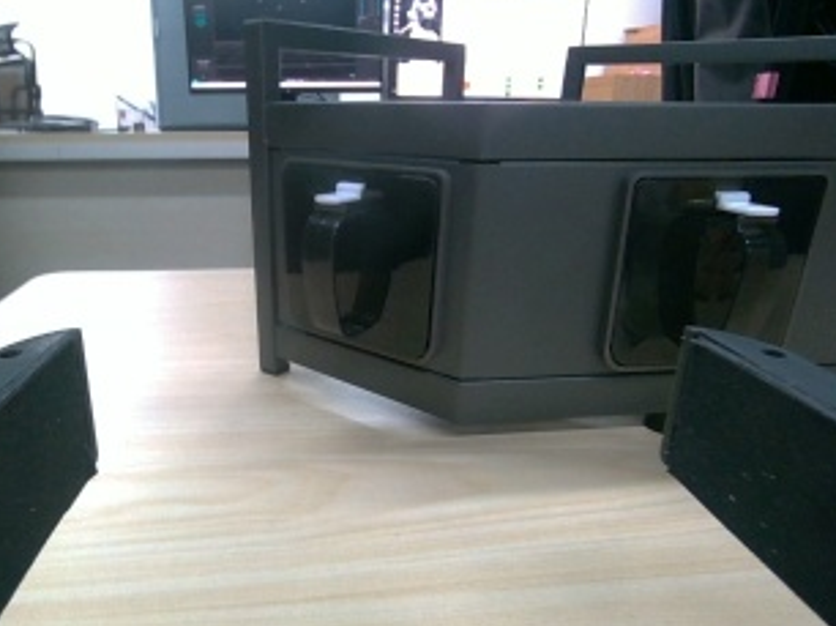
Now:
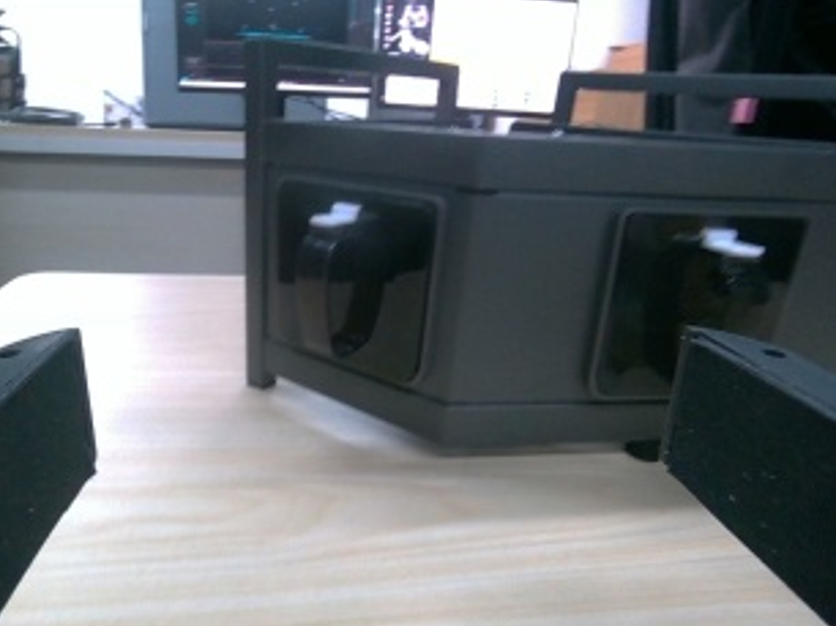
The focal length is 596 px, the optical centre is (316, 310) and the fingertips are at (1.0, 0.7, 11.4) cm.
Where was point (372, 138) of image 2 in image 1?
[374, 113]
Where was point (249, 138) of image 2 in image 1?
[251, 123]
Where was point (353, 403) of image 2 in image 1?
[366, 384]
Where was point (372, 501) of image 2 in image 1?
[386, 479]
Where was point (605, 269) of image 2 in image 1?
[616, 237]
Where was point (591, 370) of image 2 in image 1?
[606, 341]
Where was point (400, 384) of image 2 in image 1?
[411, 362]
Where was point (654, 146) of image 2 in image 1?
[662, 106]
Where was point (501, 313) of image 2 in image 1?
[510, 285]
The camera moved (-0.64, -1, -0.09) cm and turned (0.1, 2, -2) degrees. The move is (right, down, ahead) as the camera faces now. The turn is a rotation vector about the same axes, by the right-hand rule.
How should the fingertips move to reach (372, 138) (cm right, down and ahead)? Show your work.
In image 1: (374, 113)
Lens distortion: small
Corrected for the turn = (374, 113) rotated by (-0.1, -2, 2) degrees = (360, 117)
Parallax in y = 117 - 138 = -21 px
Pixels from centre = 117 - 310 = -193 px
Depth = (focal length * move down - pixels from centre * move ahead) / parallax = (596 * (-1) - (-193) * (-0.09)) / (-21) = (-596 - 17.37) / (-21) = -613.37 / (-21) = 29.2 cm
Right of the camera = (x - centre x) * depth / focal length = (372 - 316) * 29.2 / 596 = 2.7 cm
Down from the camera = (y - centre y) * depth / focal length = (138 - 310) * 29.2 / 596 = -8.4 cm
Offset = (right, down, depth) - fingertips = (2.7, -8.4, 29.2) - (1.0, 0.7, 11.4) = (1.7, -9.1, 17.8) cm
Between the fingers? no
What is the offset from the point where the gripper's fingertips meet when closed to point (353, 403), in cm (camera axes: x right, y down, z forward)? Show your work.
In image 1: (366, 384)
Lens distortion: small
Corrected for the turn = (366, 384) rotated by (-0.1, -2, 2) degrees = (342, 386)
Parallax in y = 386 - 403 = -17 px
Pixels from centre = 386 - 310 = 76 px
Depth = (focal length * move down - pixels from centre * move ahead) / parallax = (596 * (-1) - 76 * (-0.09)) / (-17) = (-596 - (-6.84)) / (-17) = -589.16 / (-17) = 34.7 cm
Right of the camera = (x - centre x) * depth / focal length = (353 - 316) * 34.7 / 596 = 2.2 cm
Down from the camera = (y - centre y) * depth / focal length = (403 - 310) * 34.7 / 596 = 5.4 cm
Offset = (right, down, depth) - fingertips = (2.2, 5.4, 34.7) - (1.0, 0.7, 11.4) = (1.2, 4.7, 23.3) cm
Between the fingers? no
